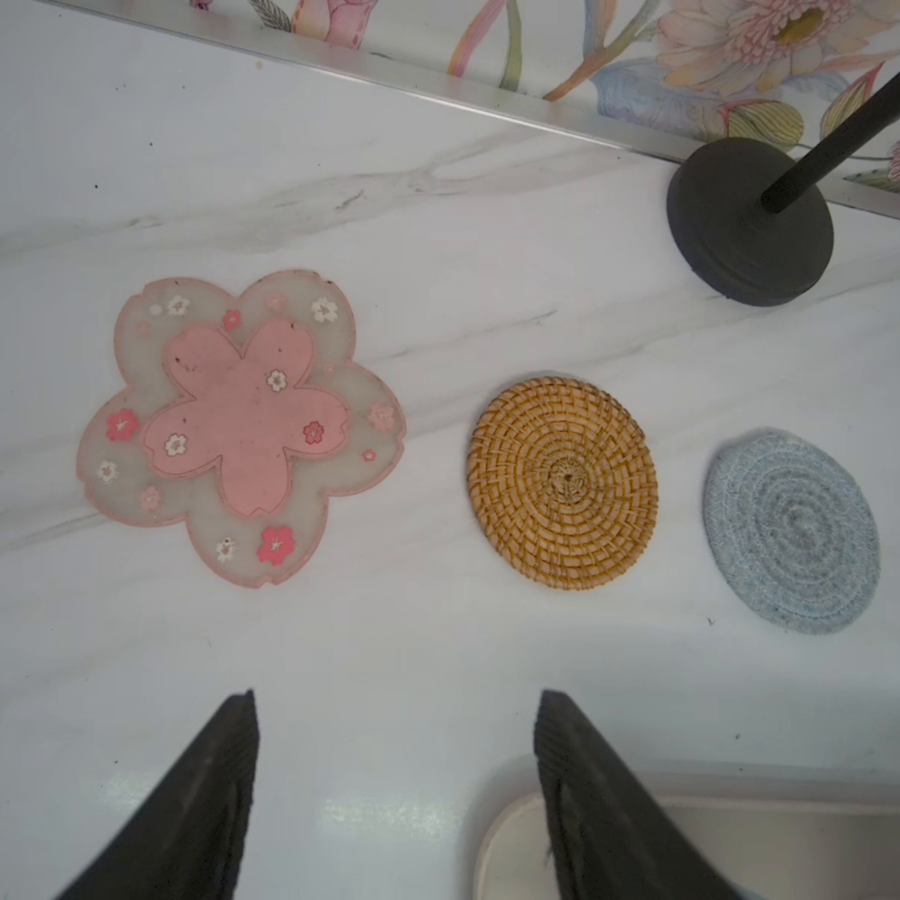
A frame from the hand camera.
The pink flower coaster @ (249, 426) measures 14.5 centimeters across.
